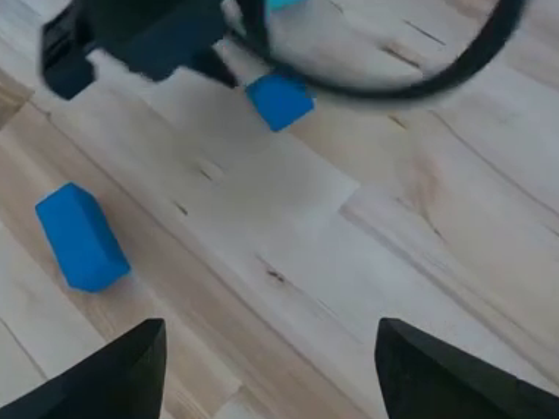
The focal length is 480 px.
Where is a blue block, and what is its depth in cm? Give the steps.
Location: (87, 251)
Endpoints: (56, 191), (105, 288)
Span in the image = √((105 − 56)² + (288 − 191)²) = 109 px
True span ≈ 6.7 cm
Depth = focal length × true span / span in the image = 480 × 6.7 / 109 = 29.5 cm
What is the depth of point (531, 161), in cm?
26.2
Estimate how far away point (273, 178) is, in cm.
29.7
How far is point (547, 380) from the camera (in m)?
0.238
